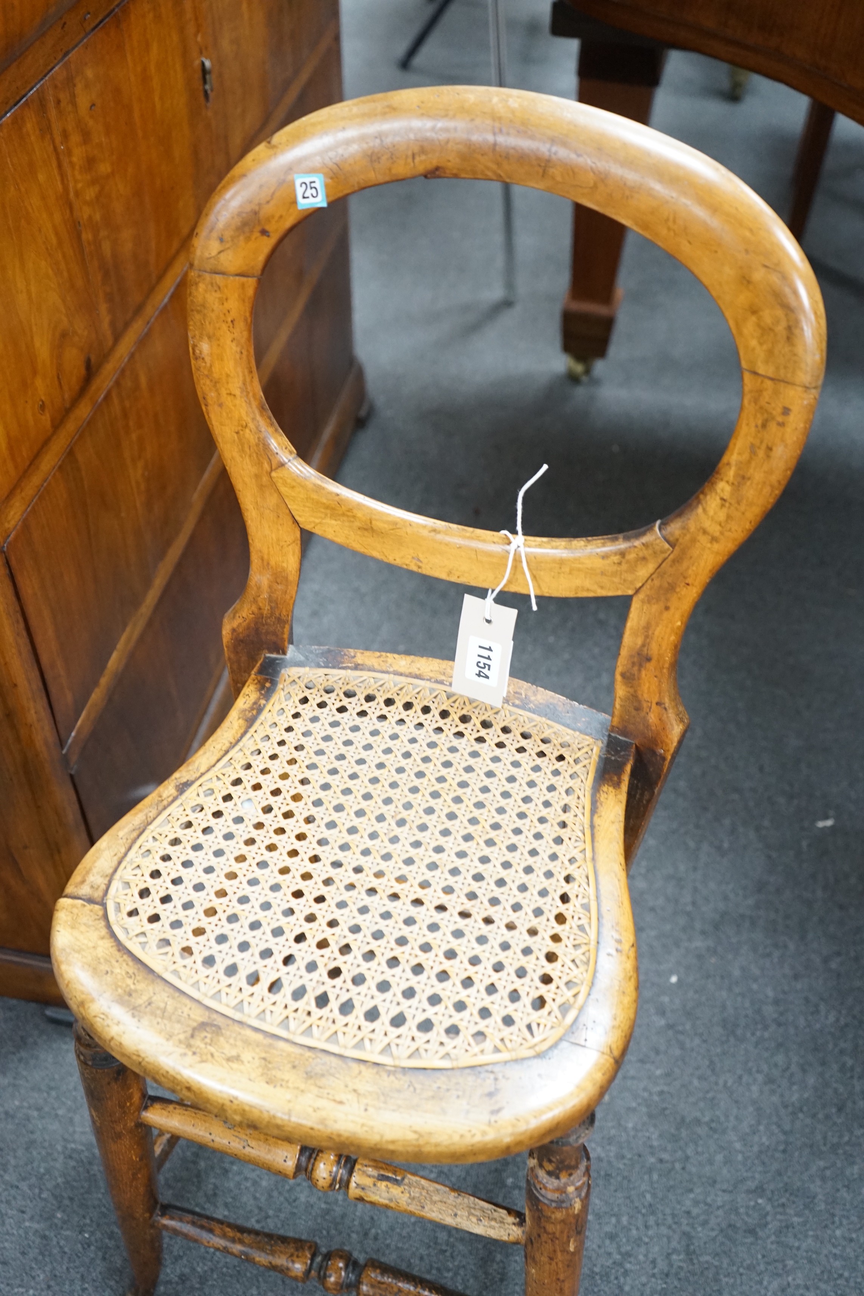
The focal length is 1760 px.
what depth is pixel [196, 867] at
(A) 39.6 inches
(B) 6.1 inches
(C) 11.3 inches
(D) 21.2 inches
A

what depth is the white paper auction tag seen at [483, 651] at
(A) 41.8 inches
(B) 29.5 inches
A

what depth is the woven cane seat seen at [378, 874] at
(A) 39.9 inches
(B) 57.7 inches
A

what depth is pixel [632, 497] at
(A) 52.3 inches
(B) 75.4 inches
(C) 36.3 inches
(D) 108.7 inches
B

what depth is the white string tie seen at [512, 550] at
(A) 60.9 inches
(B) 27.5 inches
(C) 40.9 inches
C

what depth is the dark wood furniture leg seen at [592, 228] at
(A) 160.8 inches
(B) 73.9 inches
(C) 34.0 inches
B

